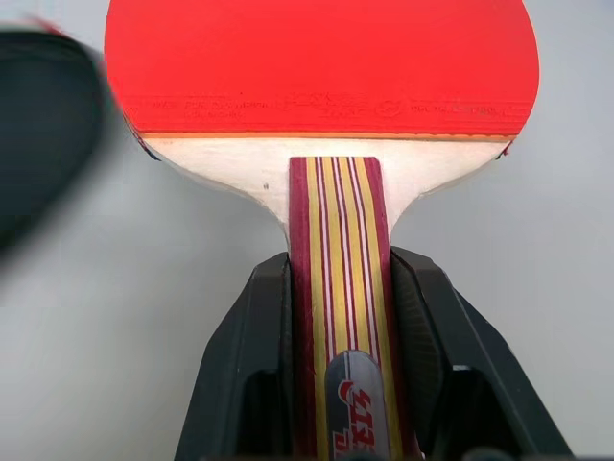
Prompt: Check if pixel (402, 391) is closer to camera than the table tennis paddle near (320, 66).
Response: yes

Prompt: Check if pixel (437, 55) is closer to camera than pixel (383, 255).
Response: no

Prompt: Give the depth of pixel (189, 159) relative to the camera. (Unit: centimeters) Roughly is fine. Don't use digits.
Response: ten centimetres

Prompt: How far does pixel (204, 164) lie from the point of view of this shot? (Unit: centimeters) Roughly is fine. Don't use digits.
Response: ten centimetres

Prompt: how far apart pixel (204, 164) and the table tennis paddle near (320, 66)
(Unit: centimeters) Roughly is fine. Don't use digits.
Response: five centimetres

